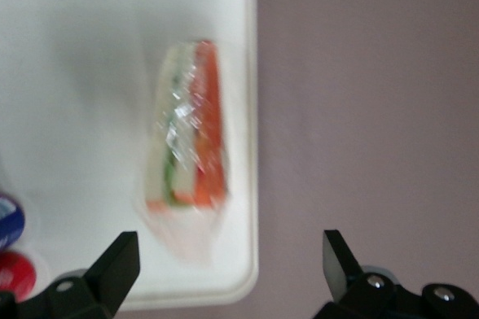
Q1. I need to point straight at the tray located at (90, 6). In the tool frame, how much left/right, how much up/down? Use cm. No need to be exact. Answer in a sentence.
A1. The sideways and vertical offset from the gripper's axis to the tray located at (90, 6) is 13 centimetres to the left and 14 centimetres up.

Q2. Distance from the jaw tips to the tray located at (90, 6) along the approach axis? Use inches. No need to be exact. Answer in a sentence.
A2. For the fingertips to be even with the tray located at (90, 6), the arm must advance 5 inches.

